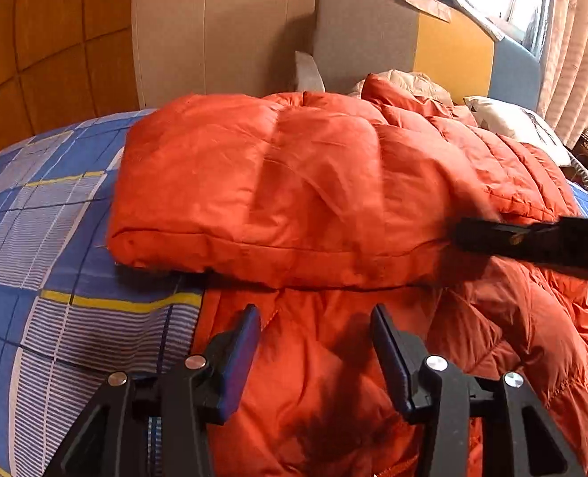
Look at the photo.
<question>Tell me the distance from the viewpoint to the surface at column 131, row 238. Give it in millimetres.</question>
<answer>113 millimeters</answer>
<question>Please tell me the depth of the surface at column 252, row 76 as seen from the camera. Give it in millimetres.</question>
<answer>1166 millimeters</answer>
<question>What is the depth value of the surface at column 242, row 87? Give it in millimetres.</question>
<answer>1208 millimeters</answer>
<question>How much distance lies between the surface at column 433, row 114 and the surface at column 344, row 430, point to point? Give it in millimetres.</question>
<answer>378 millimeters</answer>
